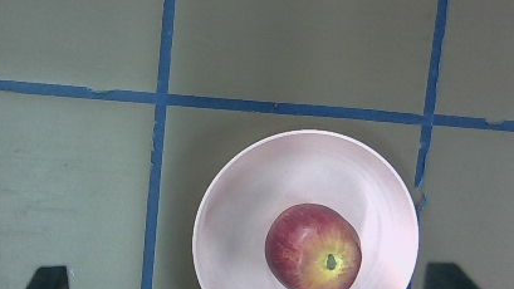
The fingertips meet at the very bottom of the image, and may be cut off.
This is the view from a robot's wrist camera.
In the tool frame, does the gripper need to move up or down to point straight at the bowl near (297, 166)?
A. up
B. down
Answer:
B
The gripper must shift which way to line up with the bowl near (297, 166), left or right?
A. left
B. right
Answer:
B
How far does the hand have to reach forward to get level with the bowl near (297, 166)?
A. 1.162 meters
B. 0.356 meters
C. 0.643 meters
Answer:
B
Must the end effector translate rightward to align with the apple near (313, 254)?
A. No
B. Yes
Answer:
B
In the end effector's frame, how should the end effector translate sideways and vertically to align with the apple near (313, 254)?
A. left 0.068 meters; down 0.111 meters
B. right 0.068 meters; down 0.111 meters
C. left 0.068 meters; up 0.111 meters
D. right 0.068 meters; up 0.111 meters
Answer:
B
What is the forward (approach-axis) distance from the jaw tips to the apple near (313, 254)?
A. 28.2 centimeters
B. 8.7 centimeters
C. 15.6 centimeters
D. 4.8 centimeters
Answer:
A
